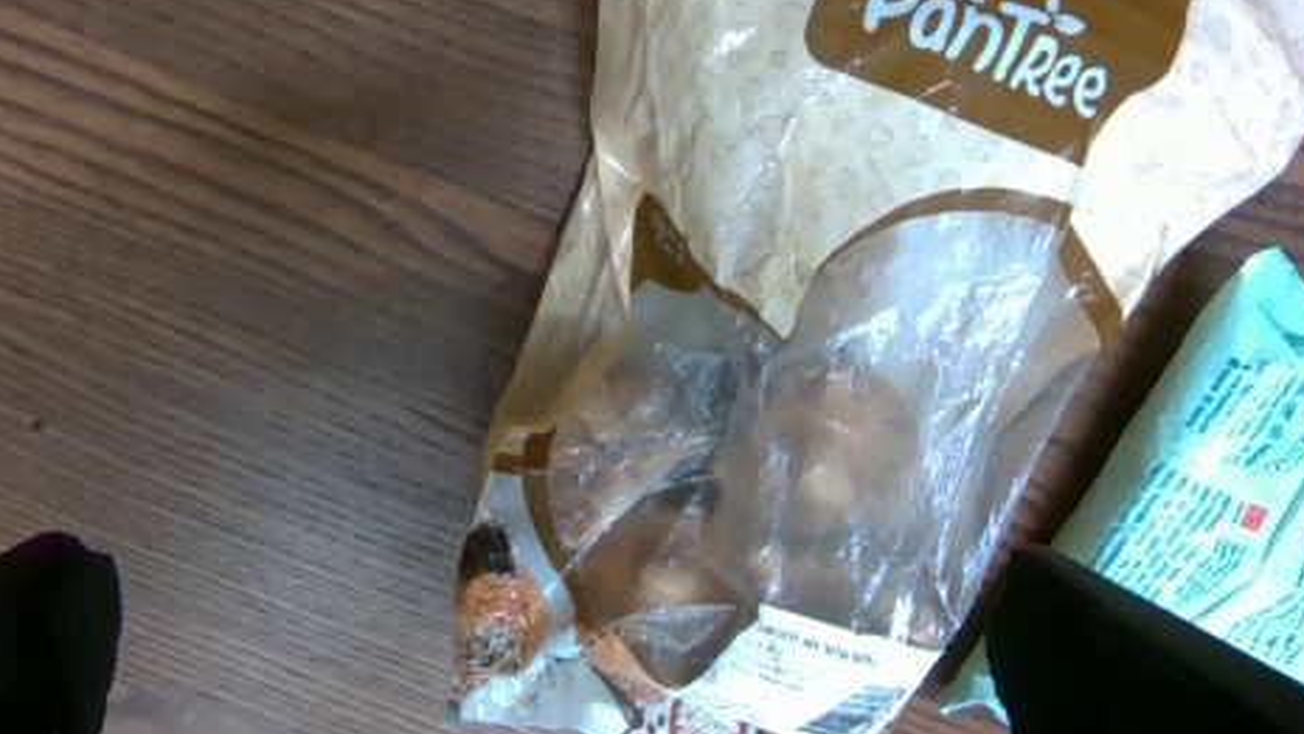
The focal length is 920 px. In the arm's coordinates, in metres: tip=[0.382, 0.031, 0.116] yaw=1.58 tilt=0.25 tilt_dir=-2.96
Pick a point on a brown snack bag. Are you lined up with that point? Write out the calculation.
Brown snack bag: pixel (968, 49)
Where the gripper would land: (554, 313)
Offset right in the image ≈ 0.074 m
Offset up in the image ≈ 0.058 m
Image right, in the arm's axes = (cos(yaw), sin(yaw)) = (cos(1.58), sin(1.58)) = (-0.009, 1.000)
Image up, in the arm's axes = (-sin(yaw), cos(yaw)) = (-1.000, -0.009)
Move = offset right × image right + offset up × image up = 0.074 × (-0.009, 1.000) + 0.058 × (-1.000, -0.009) = (-0.059, 0.073) m
Goal = tip + move = (0.382, 0.031) + (-0.059, 0.073) = (0.323, 0.104) m
Distance to move = √((-0.059)² + 0.073²) = 0.094 m
Lined up (within 0.02 m)? 0.094 ≥ 0.02, so no
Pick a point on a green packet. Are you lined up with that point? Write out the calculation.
Green packet: pixel (1254, 513)
Where the gripper would land: (554, 313)
Offset right in the image ≈ 0.150 m
Offset up in the image ≈ -0.035 m
Image right, in the arm's axes = (cos(yaw), sin(yaw)) = (cos(1.58), sin(1.58)) = (-0.009, 1.000)
Image up, in the arm's axes = (-sin(yaw), cos(yaw)) = (-1.000, -0.009)
Move = offset right × image right + offset up × image up = 0.150 × (-0.009, 1.000) + (-0.035) × (-1.000, -0.009) = (0.034, 0.150) m
Goal = tip + move = (0.382, 0.031) + (0.034, 0.150) = (0.416, 0.181) m
Distance to move = √(0.034² + 0.150²) = 0.154 m
Lined up (within 0.02 m)? 0.154 ≥ 0.02, so no
